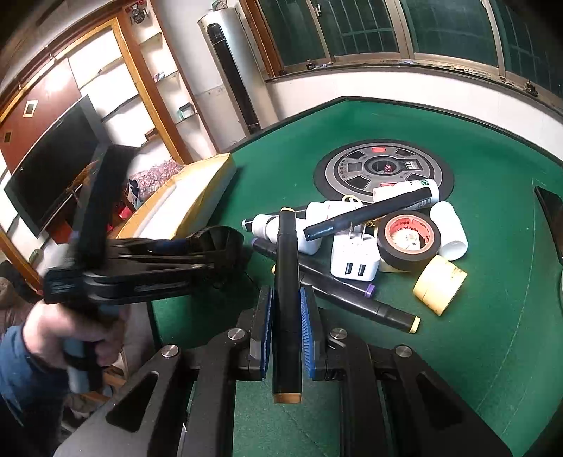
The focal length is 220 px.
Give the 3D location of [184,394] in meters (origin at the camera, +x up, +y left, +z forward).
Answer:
(-0.053, 0.034, 0.055)

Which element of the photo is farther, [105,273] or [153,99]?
[153,99]

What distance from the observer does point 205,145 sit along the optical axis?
184.0 centimetres

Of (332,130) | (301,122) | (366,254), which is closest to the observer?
(366,254)

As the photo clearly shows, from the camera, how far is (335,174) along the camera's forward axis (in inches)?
12.59

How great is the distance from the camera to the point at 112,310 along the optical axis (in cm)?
13.3

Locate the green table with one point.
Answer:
(474, 333)

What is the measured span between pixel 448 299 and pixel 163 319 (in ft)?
0.945

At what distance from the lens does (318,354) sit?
6.9cm

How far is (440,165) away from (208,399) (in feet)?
1.285

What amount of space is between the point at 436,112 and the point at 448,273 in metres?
0.597

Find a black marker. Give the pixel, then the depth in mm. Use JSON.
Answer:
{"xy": [287, 281], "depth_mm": 123}

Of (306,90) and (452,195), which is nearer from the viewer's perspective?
(452,195)

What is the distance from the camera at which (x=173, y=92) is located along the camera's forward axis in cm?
139.8

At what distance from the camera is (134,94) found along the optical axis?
47.92 inches

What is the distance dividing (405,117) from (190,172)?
0.555 metres

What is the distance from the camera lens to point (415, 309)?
0.505ft

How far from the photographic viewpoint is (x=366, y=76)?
1.008 metres

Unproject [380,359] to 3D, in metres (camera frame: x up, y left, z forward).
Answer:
(-0.043, -0.035, 0.065)
